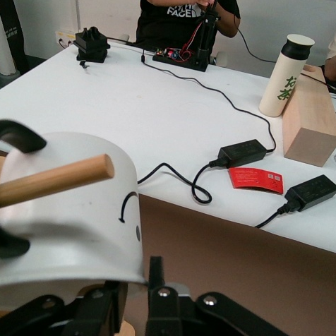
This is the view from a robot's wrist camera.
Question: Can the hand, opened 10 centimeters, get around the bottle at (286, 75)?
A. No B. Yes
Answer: B.

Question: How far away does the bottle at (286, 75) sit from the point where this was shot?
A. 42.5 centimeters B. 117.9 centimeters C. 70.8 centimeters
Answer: C.

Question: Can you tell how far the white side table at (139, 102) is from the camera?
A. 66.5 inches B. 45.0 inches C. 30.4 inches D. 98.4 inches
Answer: C.

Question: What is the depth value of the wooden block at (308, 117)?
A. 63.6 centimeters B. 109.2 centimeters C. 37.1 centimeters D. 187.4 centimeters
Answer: A.

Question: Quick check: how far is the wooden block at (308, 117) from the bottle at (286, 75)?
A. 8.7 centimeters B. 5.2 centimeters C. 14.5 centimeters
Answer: C.

